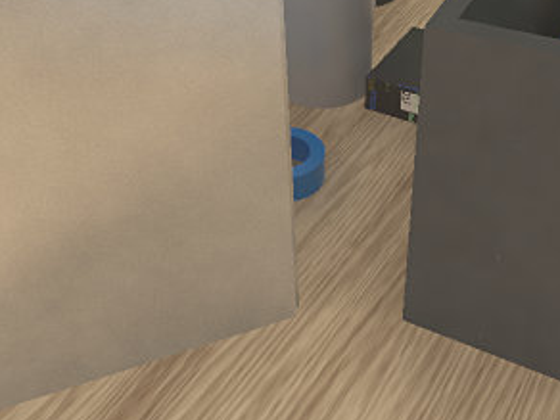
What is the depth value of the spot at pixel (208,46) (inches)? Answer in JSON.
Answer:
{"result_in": 11.2}
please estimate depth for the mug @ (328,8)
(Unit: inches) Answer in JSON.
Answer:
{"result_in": 19.0}
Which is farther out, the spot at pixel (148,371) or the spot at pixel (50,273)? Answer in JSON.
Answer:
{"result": "spot at pixel (148,371)"}
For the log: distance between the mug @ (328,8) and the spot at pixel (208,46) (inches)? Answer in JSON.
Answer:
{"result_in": 8.6}
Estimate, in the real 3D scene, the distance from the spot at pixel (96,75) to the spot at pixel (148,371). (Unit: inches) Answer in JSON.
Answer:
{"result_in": 6.6}
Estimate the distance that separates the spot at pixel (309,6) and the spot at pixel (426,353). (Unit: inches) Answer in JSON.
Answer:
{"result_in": 8.9}
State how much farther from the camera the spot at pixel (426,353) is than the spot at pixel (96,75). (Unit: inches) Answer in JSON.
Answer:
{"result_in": 4.3}
